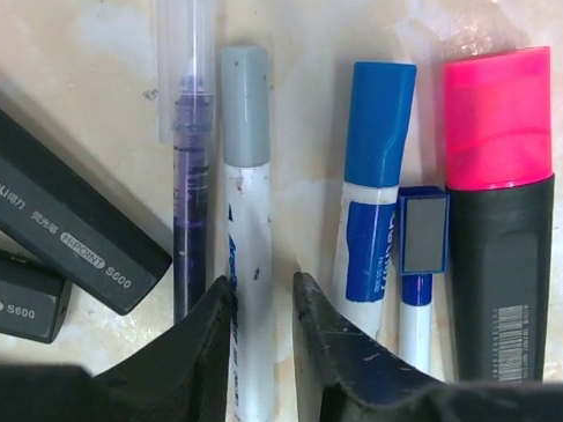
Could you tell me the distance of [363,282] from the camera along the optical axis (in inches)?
5.39

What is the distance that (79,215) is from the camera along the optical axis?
13.2cm

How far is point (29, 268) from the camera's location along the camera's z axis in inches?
5.56

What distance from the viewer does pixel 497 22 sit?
0.434 ft

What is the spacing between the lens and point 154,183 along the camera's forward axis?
143mm

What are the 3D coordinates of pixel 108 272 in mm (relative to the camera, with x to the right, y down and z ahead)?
(-48, 17, 137)

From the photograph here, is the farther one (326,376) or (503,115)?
(503,115)

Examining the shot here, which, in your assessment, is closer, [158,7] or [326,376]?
[326,376]

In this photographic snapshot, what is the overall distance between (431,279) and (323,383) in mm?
72

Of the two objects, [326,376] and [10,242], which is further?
[10,242]

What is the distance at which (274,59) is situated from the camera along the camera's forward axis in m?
0.134

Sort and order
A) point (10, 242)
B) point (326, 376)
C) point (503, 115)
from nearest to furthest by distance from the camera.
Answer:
point (326, 376), point (503, 115), point (10, 242)

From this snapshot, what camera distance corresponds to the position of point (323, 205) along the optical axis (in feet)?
0.477

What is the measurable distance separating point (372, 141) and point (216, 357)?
0.065m

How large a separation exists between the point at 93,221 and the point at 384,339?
0.094m

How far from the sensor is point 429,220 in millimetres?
135

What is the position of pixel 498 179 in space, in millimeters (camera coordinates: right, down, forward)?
(55, -8, 128)

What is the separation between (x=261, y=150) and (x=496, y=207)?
0.062 meters

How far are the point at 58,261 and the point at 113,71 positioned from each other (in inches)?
2.15

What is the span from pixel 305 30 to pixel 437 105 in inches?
1.62

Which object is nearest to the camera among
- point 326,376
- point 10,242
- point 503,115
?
point 326,376

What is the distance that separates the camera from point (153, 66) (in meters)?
0.134

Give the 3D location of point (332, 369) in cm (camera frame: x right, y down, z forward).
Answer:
(0.8, 2.6, 8.0)
